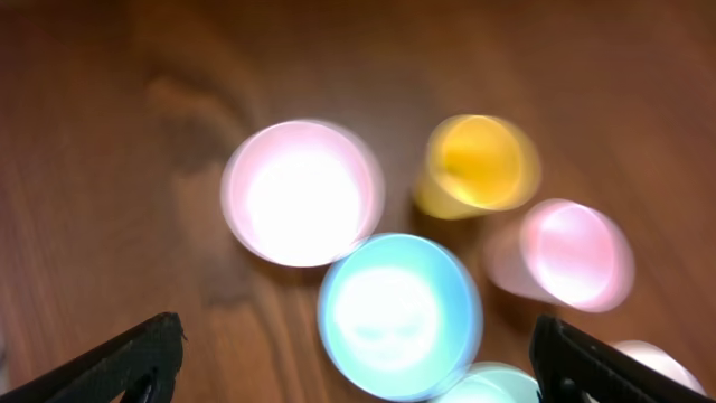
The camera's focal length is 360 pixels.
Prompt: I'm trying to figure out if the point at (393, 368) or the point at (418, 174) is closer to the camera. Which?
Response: point at (393, 368)

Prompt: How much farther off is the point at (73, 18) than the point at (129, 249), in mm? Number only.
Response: 50

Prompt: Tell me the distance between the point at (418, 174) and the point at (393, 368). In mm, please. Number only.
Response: 178

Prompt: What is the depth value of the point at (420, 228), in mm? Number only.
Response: 343

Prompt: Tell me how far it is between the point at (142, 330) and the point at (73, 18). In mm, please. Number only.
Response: 413

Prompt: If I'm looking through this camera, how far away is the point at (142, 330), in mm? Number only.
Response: 80

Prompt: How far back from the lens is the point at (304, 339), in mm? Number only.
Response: 302

